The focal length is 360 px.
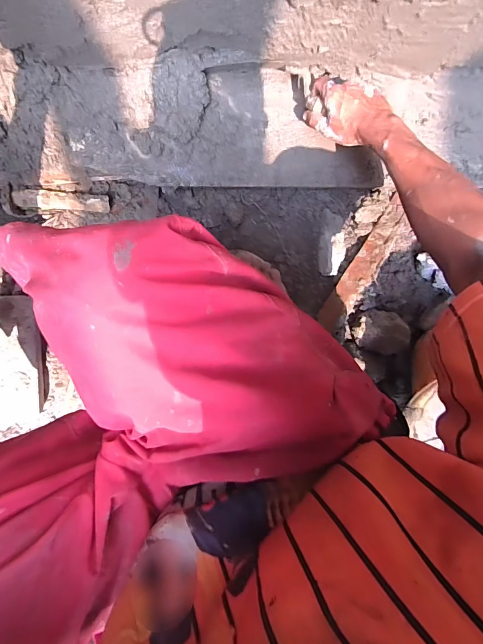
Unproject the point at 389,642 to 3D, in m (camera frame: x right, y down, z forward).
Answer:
(0.061, 0.131, 0.171)

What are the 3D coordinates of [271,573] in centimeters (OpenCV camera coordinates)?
(1.7, 14.7, 23.8)

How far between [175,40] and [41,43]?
0.175 meters

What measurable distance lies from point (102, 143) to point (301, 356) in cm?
45.9

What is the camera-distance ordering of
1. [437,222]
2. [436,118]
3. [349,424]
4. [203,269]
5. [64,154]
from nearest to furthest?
[203,269] → [349,424] → [437,222] → [64,154] → [436,118]

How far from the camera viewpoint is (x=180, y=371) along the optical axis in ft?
0.828

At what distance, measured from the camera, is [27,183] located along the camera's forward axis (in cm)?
54.0

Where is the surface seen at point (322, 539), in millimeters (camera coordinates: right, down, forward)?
(49, 130, 241)

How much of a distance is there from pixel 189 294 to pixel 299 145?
44.1cm

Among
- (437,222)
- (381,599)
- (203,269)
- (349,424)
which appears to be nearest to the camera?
(381,599)

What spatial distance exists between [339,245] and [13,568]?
23.62 inches

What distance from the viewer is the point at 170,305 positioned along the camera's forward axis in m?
0.241

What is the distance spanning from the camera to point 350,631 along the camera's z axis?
0.596 feet

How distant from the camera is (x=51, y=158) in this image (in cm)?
53.3

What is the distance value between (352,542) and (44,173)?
2.013 ft

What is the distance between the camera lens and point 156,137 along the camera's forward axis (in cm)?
53.2

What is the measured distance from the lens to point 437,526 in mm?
207

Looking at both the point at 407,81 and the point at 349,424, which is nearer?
the point at 349,424

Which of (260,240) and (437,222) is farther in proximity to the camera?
(260,240)

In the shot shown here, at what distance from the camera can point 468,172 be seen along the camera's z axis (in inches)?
24.51

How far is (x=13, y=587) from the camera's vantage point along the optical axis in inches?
12.36

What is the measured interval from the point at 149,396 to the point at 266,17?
1.448 ft

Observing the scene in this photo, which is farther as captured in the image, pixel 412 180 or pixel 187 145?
pixel 187 145
